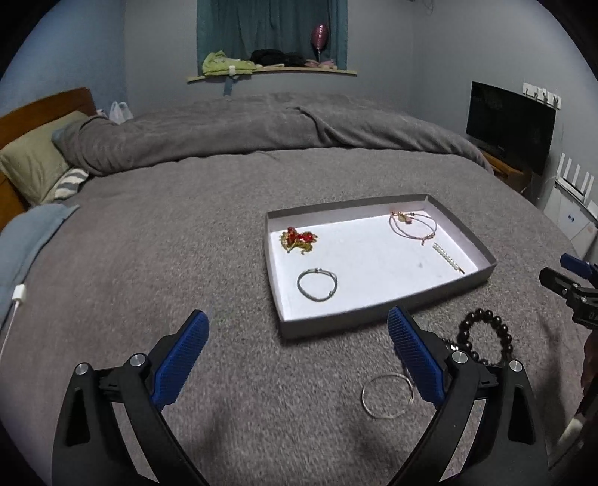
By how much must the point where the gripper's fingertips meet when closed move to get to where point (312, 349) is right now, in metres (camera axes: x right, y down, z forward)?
(0.013, 0.063, 0.075)

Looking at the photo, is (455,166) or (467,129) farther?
(467,129)

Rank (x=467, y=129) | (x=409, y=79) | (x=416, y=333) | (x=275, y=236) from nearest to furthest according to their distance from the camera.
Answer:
(x=416, y=333), (x=275, y=236), (x=467, y=129), (x=409, y=79)

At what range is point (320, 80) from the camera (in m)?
1.800

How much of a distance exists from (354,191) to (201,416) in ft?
1.445

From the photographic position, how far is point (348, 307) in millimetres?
239

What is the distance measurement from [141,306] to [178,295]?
0.056m

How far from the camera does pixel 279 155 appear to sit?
0.623 metres

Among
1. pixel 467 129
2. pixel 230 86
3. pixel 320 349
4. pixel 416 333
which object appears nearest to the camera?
pixel 416 333

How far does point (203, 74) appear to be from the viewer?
60.10 inches

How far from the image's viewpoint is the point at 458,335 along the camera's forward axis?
191 mm

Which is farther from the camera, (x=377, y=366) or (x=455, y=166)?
(x=455, y=166)

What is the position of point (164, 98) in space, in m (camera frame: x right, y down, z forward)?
(-1.268, -1.395, 1.557)

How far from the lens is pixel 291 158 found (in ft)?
1.968

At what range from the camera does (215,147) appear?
2.116 ft

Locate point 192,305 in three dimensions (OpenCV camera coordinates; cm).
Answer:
(-12.5, 6.8, 24.4)

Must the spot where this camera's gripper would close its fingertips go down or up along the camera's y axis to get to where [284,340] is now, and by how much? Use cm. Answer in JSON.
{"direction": "down", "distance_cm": 5.7}

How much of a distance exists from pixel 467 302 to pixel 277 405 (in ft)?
0.799

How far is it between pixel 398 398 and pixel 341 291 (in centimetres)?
13.6

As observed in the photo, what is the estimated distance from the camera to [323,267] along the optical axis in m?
0.290

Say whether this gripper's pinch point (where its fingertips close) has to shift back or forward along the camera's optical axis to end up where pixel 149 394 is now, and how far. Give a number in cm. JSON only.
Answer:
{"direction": "back", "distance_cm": 8.1}

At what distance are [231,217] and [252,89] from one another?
6.526 ft

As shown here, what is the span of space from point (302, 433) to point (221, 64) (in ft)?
7.742

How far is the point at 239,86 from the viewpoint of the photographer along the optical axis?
1.702m

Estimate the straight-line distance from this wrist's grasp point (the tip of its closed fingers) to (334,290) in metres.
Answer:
0.135

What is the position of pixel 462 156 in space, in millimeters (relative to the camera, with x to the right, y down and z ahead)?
(663, -368, 705)

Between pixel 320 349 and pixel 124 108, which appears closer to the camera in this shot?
pixel 320 349
